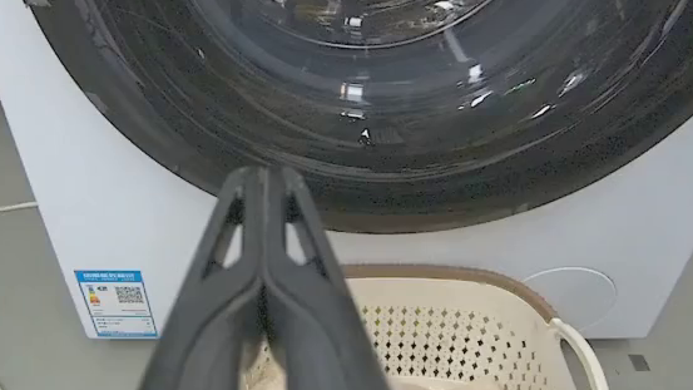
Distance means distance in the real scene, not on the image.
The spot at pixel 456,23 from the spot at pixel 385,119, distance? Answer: Approx. 96 mm
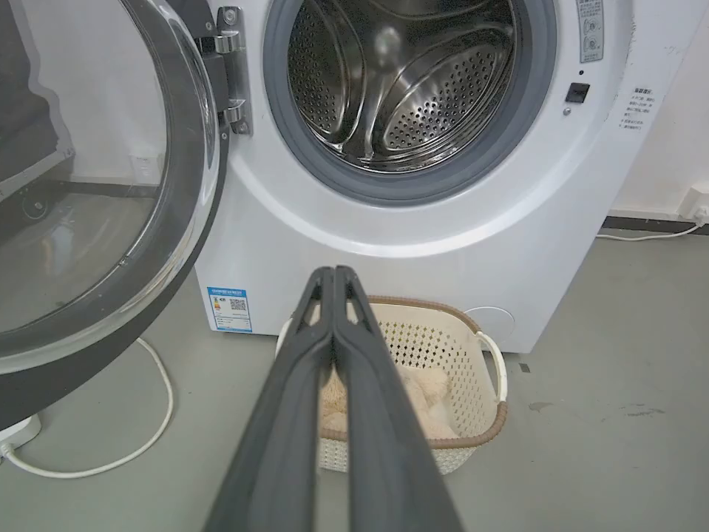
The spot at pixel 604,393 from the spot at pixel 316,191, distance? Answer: Approx. 633 mm
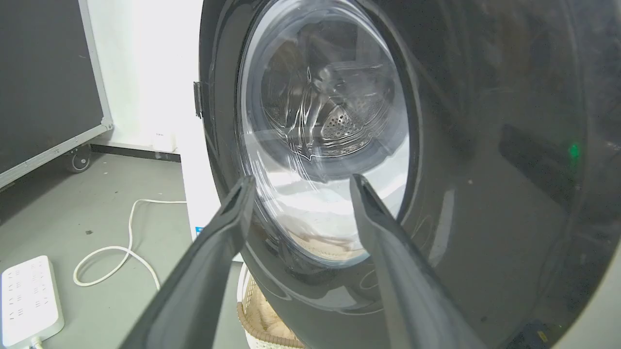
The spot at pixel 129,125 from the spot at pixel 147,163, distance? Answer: Approx. 190 mm
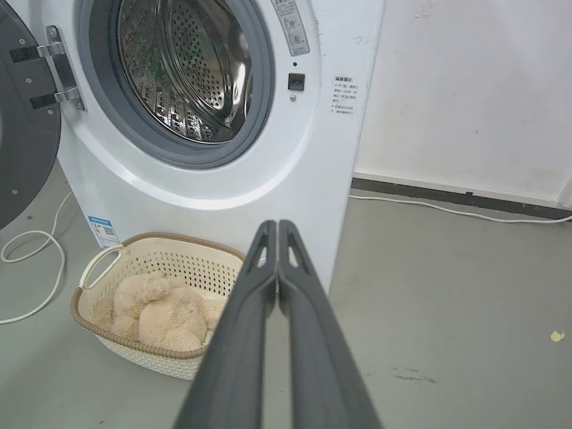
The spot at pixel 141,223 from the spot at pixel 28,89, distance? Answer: Approx. 319 mm
